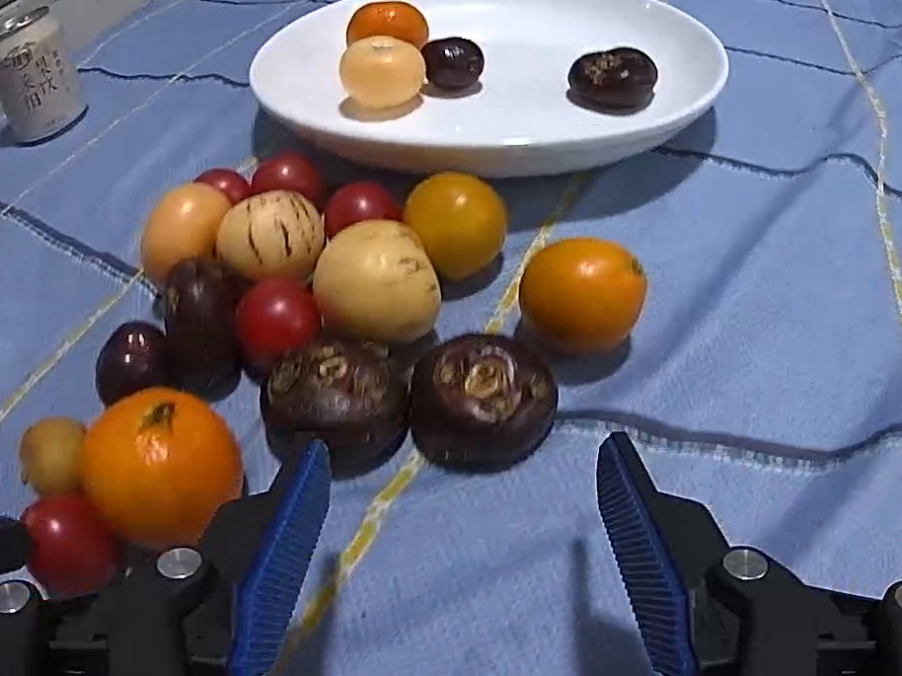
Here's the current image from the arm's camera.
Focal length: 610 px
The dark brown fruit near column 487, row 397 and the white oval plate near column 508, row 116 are 17.8 cm apart.
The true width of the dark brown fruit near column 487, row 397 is 4.0 cm.
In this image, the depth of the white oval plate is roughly 29.5 cm.
